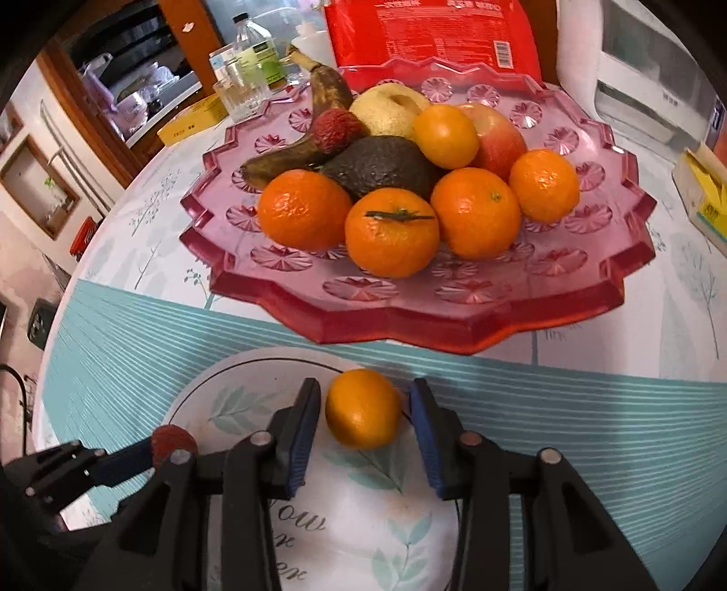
1. Which of the fruit dish at pixel [454, 318] and the small orange at pixel [363, 408] is at the greater distance from the camera?
The small orange
2. Estimate the camera's range to the spot at [416, 191]. Use cm.
Approximately 12.3 cm
3. Which lies at the greater depth: the spot at [583, 315] or the lychee at pixel [172, 443]?
The lychee at pixel [172, 443]
4. how far is the small orange at pixel [363, 408] from the spot at [385, 523] in real life
Use cm.
Approximately 6.3 cm
5. What distance is the spot at [232, 137] from the camera at? Use cm.
Approximately 15.9 cm
